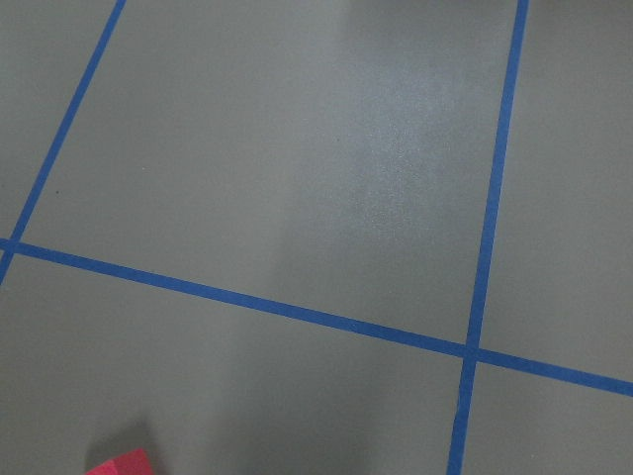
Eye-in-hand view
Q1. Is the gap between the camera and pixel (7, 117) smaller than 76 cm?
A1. yes

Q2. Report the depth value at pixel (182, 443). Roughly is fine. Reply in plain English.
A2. Measured from the camera, pixel (182, 443) is 35 cm away.

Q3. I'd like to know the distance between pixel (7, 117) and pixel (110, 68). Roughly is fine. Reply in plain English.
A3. The vector from pixel (7, 117) to pixel (110, 68) has a length of 11 cm.

